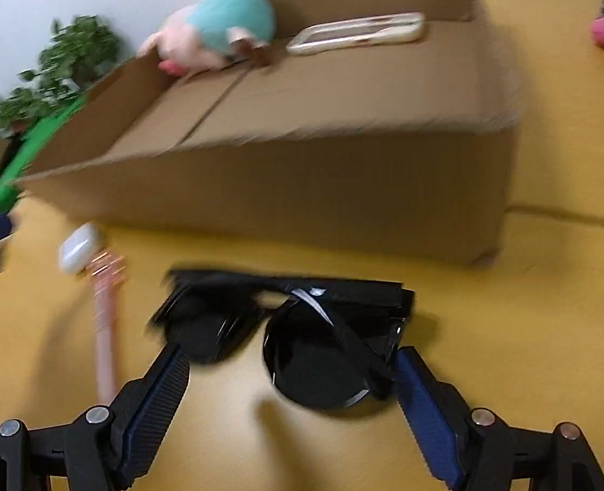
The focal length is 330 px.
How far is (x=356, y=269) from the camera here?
0.158 m

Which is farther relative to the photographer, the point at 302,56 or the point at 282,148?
the point at 302,56

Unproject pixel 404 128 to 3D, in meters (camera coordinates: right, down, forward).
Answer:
(0.027, -0.031, 0.082)

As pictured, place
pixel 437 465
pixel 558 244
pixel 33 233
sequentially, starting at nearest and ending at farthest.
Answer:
pixel 437 465 < pixel 558 244 < pixel 33 233

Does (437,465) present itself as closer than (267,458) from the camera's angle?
Yes

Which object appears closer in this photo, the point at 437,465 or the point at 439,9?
the point at 437,465

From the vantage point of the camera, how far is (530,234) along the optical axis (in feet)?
0.442

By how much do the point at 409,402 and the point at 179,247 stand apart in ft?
0.570

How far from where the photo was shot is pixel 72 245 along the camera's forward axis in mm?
238

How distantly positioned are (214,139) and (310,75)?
22.3cm

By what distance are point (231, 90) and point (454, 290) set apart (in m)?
0.313

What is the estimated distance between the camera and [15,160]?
3.185 feet

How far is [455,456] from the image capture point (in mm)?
60

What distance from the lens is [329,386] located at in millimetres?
118

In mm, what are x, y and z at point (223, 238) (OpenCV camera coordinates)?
(-49, -5, 202)

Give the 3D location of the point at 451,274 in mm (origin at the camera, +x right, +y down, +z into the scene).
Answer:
(68, 13, 139)

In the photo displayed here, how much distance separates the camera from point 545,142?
16.2 cm

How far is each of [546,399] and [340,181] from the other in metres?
0.117

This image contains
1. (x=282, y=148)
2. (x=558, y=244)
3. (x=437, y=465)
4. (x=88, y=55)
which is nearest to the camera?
(x=437, y=465)

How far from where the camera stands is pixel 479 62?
22.5 cm

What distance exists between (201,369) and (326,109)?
203 millimetres

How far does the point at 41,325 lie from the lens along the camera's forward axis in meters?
0.225

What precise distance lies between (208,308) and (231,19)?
325 mm
